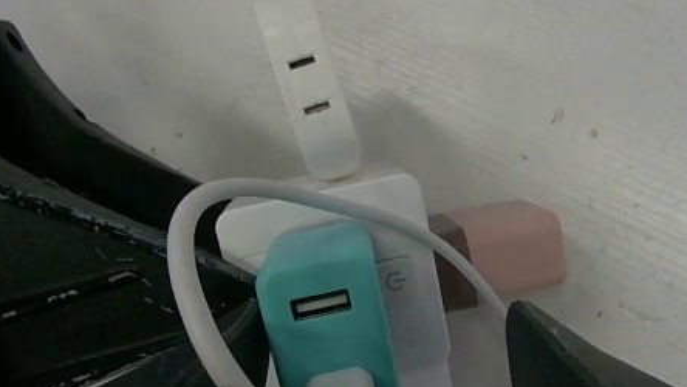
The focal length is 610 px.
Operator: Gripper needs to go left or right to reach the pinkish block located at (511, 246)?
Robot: right
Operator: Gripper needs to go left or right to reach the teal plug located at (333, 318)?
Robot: left
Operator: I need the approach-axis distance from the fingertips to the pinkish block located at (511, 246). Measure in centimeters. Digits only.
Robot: 4.4
